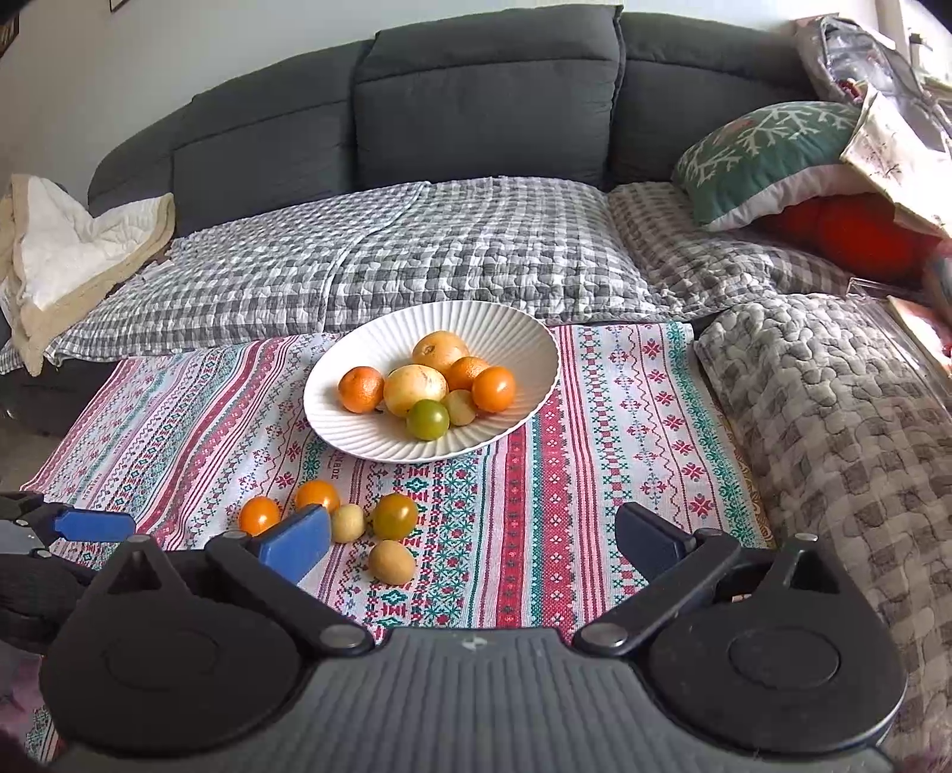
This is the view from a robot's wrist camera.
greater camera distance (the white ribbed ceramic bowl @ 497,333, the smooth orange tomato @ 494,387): white ribbed ceramic bowl
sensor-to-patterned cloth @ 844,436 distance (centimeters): 21.1
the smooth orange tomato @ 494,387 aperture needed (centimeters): 3.1
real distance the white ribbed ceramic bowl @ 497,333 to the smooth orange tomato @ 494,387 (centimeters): 10.6
